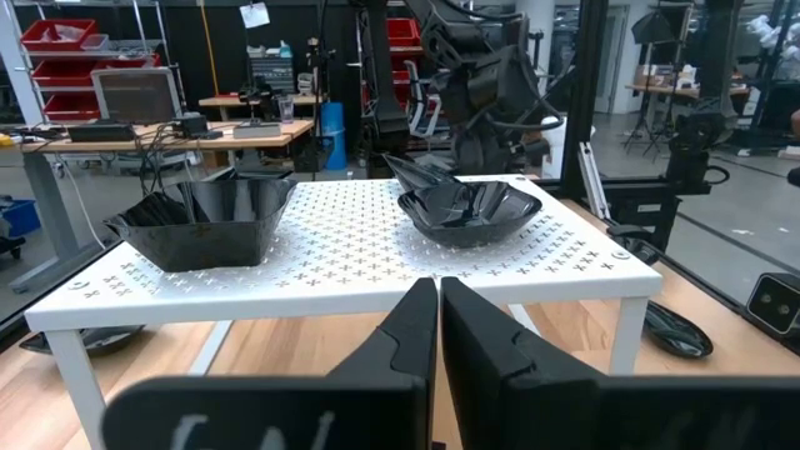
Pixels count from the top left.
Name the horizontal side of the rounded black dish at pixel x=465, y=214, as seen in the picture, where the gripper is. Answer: left
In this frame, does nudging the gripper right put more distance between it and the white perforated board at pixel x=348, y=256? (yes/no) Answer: yes
